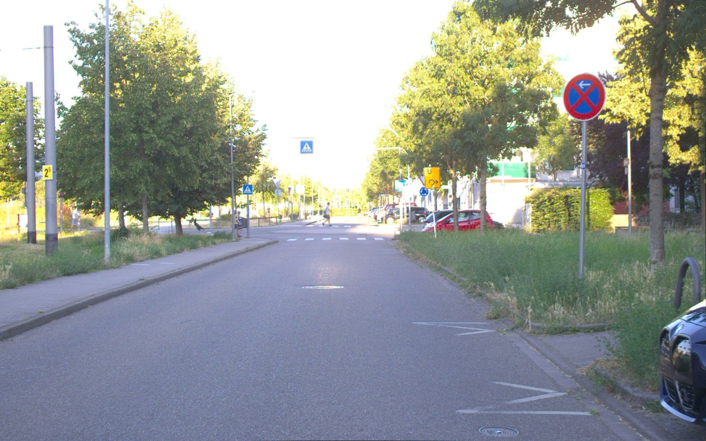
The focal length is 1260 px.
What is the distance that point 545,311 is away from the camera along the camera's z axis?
14842 mm

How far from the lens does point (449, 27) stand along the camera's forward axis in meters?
42.2

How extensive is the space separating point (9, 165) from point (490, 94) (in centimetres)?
3112

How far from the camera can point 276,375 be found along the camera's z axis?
438 inches

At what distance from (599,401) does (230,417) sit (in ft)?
9.71

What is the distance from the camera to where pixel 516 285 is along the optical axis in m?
17.5

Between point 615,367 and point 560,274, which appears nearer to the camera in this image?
point 615,367

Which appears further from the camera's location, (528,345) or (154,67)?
(154,67)

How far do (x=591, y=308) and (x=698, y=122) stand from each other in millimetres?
29648

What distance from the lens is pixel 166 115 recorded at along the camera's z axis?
4296 centimetres

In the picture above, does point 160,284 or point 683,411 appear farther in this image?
point 160,284

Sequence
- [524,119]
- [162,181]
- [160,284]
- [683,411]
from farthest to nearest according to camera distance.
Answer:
1. [162,181]
2. [524,119]
3. [160,284]
4. [683,411]

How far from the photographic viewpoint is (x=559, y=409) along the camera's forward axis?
30.8 ft

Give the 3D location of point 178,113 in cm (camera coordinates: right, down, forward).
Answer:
(-595, -354, 4359)

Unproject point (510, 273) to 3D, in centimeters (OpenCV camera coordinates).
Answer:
(244, 88, 1921)

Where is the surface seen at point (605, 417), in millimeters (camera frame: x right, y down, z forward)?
(1821, 1434, 9017)

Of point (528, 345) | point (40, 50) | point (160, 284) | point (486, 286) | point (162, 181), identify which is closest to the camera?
point (528, 345)

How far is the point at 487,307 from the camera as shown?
18.7 metres

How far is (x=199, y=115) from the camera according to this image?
43.9 meters

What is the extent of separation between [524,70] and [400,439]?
110 ft

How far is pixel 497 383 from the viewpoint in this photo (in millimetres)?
10750

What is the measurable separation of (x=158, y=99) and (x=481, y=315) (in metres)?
27.0

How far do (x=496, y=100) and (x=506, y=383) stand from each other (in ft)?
109
